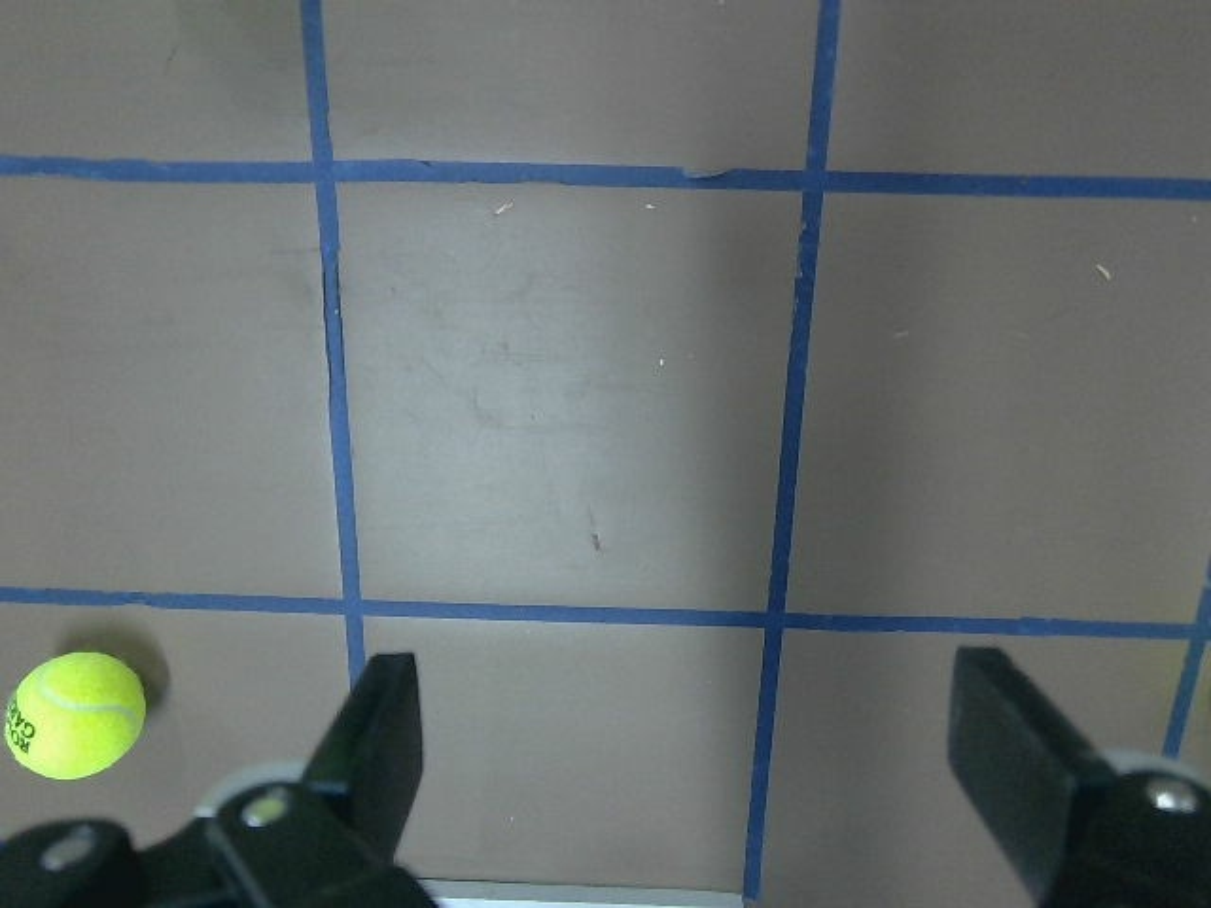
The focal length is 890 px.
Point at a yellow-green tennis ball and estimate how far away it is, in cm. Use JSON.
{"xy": [78, 710], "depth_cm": 46.5}
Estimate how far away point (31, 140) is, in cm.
43.0
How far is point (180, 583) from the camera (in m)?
0.501
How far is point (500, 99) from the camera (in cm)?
42.1
